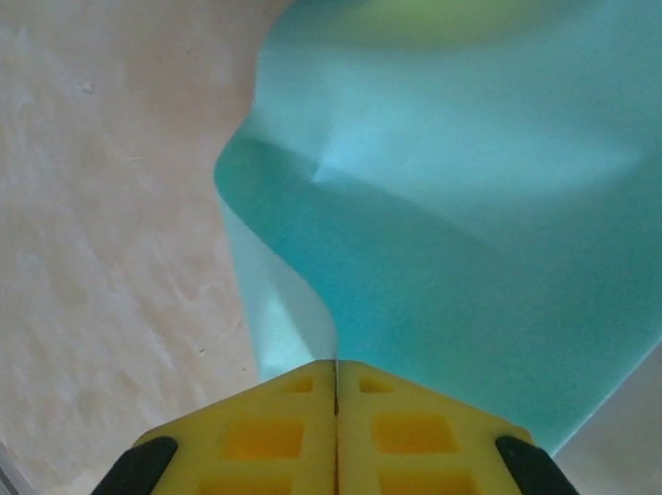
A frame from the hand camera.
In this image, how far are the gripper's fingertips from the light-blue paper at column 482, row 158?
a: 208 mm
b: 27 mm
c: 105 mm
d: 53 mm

d

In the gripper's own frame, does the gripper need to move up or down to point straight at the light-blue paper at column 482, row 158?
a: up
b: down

a

